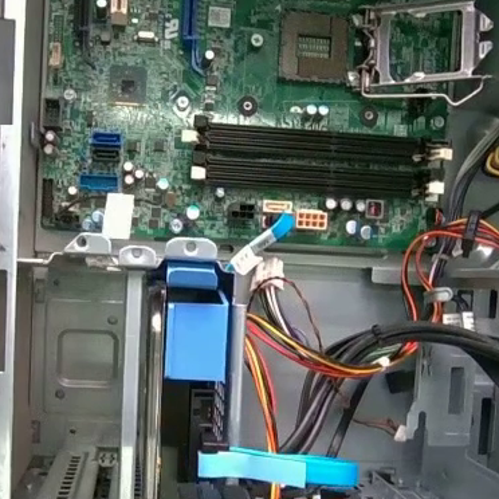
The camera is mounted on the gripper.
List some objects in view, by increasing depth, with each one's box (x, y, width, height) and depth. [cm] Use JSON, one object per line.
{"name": "blue pull tab", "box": [199, 447, 159, 41], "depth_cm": 16.6}
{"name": "blue plastic drive bracket", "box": [164, 290, 65, 92], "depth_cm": 18.0}
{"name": "blue pull tab", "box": [225, 212, 71, 63], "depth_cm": 27.4}
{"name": "black RAM slot", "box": [195, 117, 230, 47], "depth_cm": 31.0}
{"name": "black RAM slot", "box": [205, 156, 219, 41], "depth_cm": 31.0}

